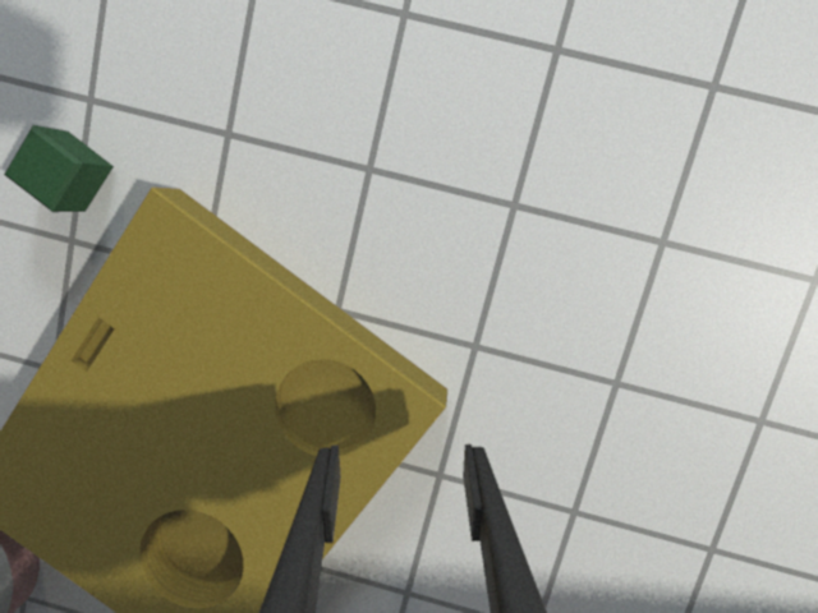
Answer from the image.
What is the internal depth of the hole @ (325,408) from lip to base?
6 millimeters.
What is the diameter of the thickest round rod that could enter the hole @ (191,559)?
39 millimeters.
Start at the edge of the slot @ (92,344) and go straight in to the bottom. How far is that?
5 millimeters.
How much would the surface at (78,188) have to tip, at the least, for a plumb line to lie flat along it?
0°.
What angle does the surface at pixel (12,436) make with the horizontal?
0°.
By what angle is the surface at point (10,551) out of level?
89°.
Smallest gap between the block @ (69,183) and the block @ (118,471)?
23 millimeters.
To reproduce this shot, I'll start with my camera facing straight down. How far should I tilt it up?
11°.
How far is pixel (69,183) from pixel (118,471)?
102 millimeters.
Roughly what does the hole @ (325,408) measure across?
35 millimeters.
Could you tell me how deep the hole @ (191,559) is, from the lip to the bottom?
15 millimeters.
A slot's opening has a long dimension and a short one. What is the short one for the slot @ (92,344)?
7 millimeters.
